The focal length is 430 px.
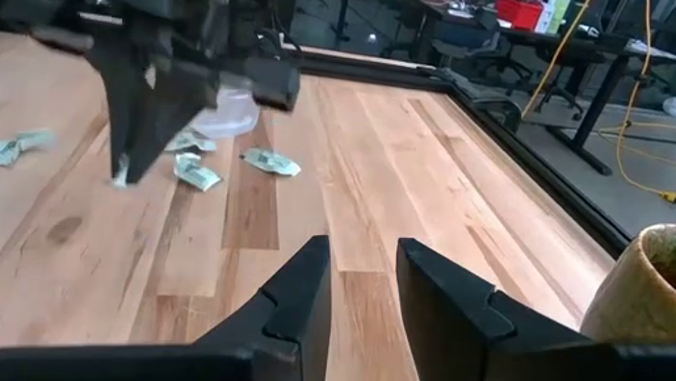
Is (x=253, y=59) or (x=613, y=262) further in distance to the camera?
(x=613, y=262)

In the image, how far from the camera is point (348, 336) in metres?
0.27

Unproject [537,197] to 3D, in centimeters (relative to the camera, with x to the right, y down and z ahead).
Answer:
(22.9, 0.8, 49.2)

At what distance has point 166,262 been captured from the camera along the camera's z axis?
0.959ft

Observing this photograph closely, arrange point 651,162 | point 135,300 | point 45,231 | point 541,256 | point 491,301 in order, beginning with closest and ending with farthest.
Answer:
point 491,301 < point 135,300 < point 45,231 < point 541,256 < point 651,162

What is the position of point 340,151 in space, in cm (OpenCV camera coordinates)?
(0.3, -4.5, 49.1)

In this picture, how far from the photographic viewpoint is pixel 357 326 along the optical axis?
11.04 inches

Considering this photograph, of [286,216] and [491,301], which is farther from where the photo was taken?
[286,216]

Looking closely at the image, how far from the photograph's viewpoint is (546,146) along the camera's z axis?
11.432 ft

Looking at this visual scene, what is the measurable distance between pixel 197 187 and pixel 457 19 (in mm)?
2669

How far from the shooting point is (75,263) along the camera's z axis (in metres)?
0.28

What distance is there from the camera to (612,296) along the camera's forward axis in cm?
21.3

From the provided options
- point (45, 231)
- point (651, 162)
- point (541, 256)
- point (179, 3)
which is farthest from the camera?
point (651, 162)

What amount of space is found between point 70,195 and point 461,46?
3136 millimetres

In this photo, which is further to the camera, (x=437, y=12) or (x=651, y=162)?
(x=651, y=162)

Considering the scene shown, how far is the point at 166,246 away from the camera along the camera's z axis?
306mm

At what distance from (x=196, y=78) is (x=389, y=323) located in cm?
20.2

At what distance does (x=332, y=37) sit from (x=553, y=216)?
362.4 centimetres

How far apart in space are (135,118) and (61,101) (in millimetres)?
269

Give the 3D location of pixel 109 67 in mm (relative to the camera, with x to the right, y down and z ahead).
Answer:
(-140, -75, 254)

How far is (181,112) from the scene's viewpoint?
272 millimetres

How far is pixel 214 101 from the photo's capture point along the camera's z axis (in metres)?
0.28

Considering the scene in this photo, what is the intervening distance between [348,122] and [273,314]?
0.51 metres
